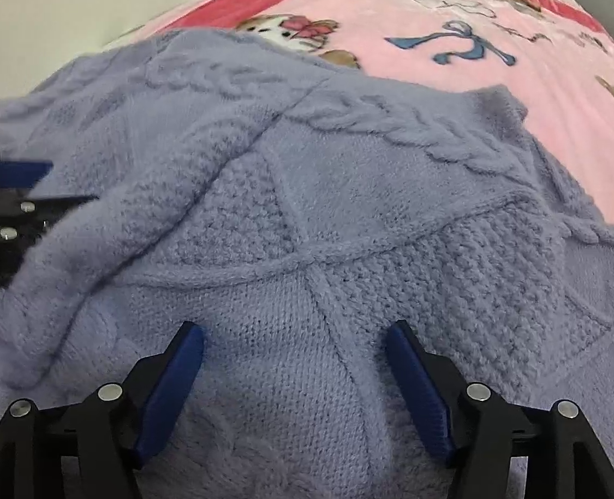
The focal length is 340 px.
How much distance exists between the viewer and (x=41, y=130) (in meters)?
0.20

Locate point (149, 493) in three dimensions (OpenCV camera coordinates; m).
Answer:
(-0.054, 0.085, 0.084)

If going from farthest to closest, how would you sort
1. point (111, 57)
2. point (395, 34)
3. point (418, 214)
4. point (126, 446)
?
1. point (395, 34)
2. point (111, 57)
3. point (418, 214)
4. point (126, 446)

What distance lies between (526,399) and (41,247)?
0.652 feet

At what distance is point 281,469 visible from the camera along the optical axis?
90 mm

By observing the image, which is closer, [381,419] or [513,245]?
[381,419]

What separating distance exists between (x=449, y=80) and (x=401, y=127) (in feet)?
0.57

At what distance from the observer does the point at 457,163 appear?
0.14 meters

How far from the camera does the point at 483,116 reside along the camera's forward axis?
0.566ft

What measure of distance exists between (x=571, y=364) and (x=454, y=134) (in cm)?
12.8

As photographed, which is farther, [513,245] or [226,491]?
[513,245]

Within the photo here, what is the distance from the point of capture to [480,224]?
124 mm

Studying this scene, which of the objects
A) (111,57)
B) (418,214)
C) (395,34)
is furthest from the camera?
(395,34)

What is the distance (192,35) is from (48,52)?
46.4cm

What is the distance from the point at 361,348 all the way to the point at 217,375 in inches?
2.01

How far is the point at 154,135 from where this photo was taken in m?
0.16

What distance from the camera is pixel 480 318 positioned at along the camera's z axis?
11.1 cm

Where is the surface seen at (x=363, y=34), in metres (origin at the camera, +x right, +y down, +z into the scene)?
(0.067, -0.244, 0.321)

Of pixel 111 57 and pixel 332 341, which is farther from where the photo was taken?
pixel 111 57

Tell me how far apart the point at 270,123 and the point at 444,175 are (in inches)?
3.36

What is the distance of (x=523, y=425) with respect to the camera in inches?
2.52

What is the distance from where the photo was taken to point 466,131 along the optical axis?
5.89 inches

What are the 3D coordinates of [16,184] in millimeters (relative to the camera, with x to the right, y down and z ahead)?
(-186, -42, 153)
